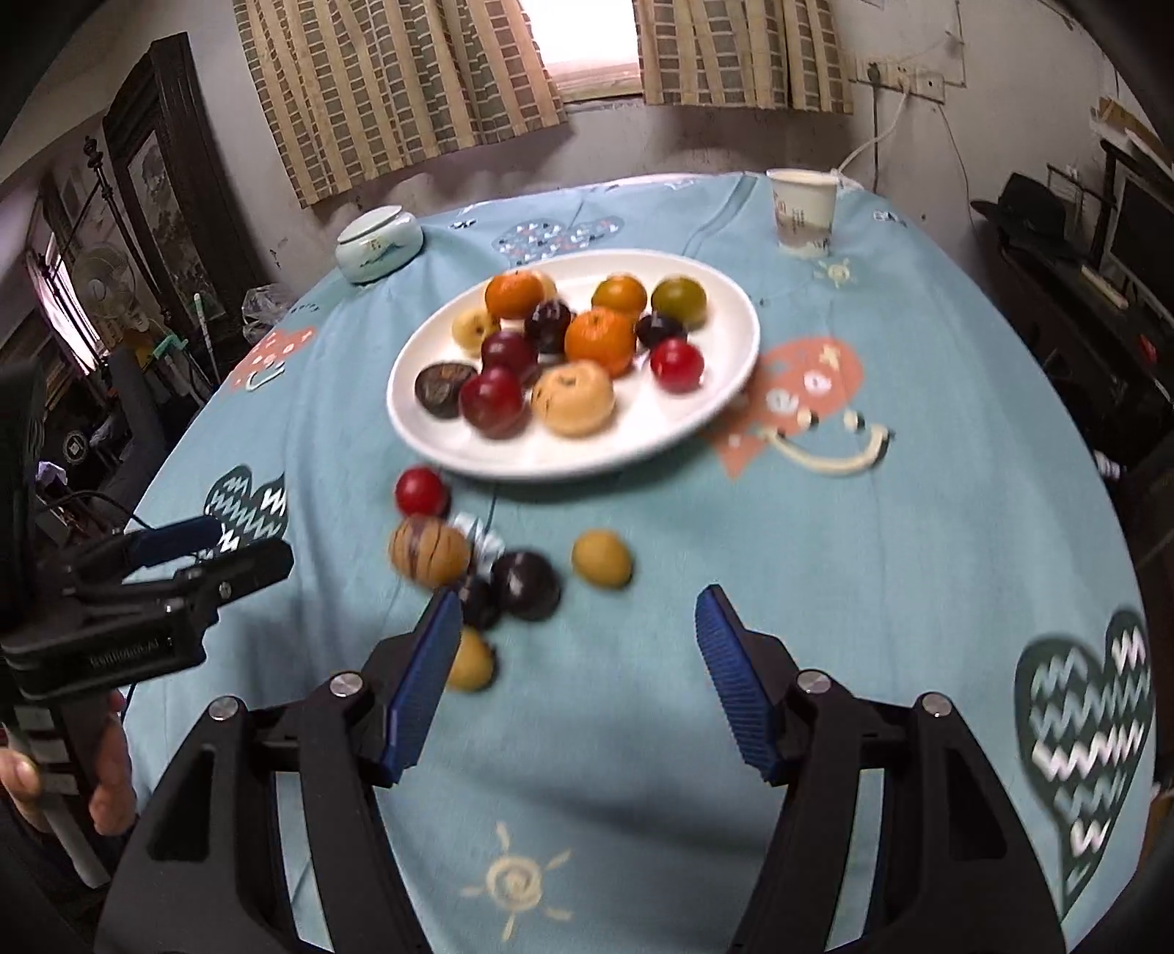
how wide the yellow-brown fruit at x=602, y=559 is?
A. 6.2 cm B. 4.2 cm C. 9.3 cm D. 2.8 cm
D.
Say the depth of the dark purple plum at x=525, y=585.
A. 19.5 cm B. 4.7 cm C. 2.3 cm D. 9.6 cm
A.
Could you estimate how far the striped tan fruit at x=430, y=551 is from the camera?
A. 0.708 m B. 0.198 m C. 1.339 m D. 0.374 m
B.
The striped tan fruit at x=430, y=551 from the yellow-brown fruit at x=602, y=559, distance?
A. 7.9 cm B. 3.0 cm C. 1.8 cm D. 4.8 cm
A.
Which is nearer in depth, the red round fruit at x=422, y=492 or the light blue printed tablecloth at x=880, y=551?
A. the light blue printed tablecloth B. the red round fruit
A.
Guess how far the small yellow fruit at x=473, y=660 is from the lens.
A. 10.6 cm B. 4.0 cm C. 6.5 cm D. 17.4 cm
D.
